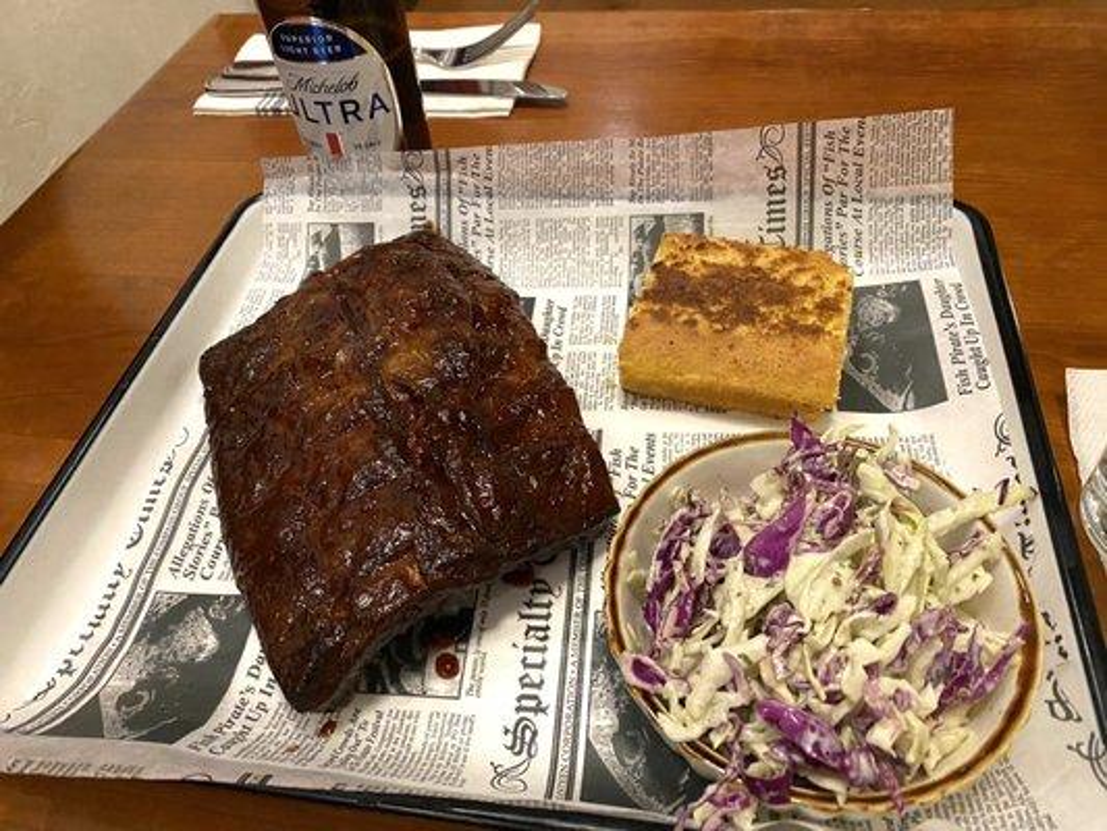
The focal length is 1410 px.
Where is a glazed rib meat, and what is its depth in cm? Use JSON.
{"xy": [387, 456], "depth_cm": 48.3}
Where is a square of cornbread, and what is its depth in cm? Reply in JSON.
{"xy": [738, 327], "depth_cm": 54.8}
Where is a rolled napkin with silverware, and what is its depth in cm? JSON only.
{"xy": [426, 73], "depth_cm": 72.8}
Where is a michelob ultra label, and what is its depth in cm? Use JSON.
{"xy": [335, 88], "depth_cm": 59.4}
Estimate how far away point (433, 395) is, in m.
0.50
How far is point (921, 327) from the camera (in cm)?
55.5
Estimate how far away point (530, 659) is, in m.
0.48
